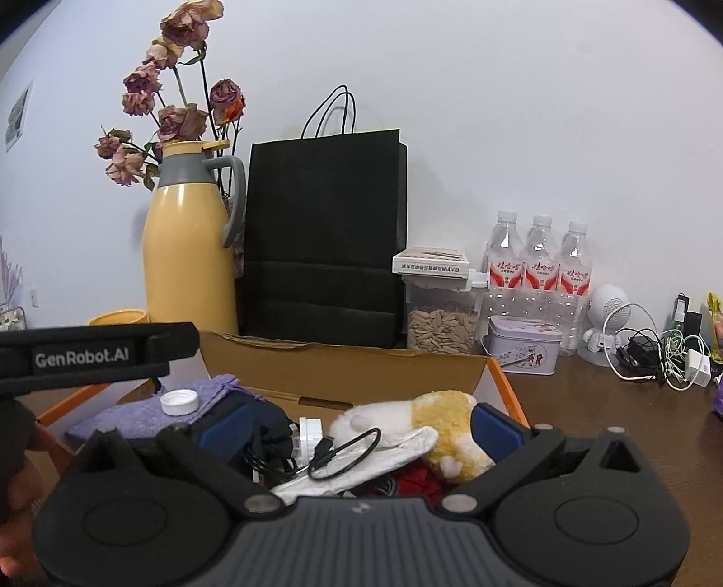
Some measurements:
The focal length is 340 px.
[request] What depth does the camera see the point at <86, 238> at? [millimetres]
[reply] Roughly 771 millimetres from the viewpoint.
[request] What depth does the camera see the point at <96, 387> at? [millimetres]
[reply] Roughly 212 millimetres from the viewpoint.
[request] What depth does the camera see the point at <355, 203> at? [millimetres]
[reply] Roughly 456 millimetres from the viewpoint.
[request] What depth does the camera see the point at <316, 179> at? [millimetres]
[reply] Roughly 467 millimetres from the viewpoint.
